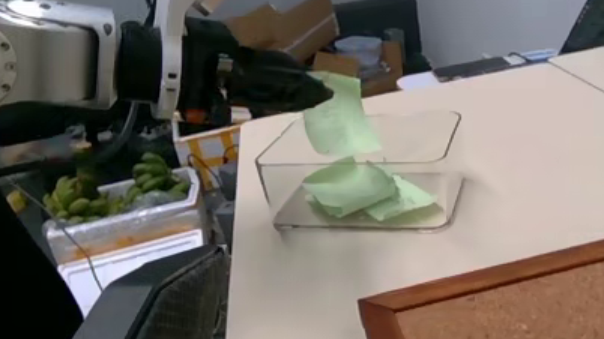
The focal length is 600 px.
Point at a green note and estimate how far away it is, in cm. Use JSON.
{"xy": [338, 126], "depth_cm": 47.7}
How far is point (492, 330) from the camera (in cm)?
30.9
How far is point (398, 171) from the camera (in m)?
0.519
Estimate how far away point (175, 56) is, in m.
0.367
